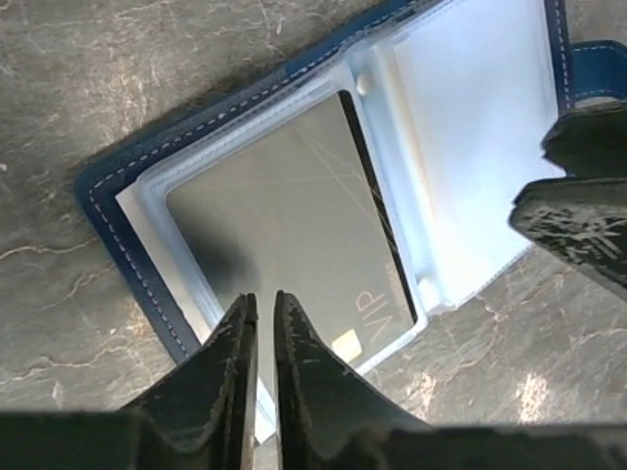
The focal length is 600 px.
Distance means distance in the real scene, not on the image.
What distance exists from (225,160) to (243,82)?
0.020 m

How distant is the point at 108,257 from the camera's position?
0.473ft

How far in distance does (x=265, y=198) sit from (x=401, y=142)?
4.5cm

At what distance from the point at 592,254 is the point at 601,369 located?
204 mm

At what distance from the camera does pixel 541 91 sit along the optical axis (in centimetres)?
19.9

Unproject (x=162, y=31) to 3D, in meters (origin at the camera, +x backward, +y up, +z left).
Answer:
(-0.133, 0.046, 0.034)

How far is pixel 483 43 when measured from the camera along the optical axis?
179mm

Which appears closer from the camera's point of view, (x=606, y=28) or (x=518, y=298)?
(x=606, y=28)

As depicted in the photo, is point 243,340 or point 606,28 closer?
point 243,340

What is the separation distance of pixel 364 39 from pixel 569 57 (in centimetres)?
8.5

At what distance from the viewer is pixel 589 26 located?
8.34 inches

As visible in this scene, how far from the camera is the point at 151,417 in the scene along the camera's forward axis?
0.075 meters

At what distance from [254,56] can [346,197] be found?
46mm

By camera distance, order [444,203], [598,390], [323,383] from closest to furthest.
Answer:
[323,383] → [444,203] → [598,390]

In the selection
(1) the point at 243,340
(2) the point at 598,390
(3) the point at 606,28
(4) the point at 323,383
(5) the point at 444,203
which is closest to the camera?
(4) the point at 323,383

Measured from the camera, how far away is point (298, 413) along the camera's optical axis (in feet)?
0.259

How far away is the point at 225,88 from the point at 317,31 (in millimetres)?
29

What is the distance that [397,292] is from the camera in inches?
7.46

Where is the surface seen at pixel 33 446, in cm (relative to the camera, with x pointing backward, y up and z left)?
(-3.1, -1.1, 1.5)

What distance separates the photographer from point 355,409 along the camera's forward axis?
8.0 cm

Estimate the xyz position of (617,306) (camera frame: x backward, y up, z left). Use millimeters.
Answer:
(-289, -33, -141)

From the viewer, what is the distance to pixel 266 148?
0.495 ft

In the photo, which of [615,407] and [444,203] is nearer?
[444,203]
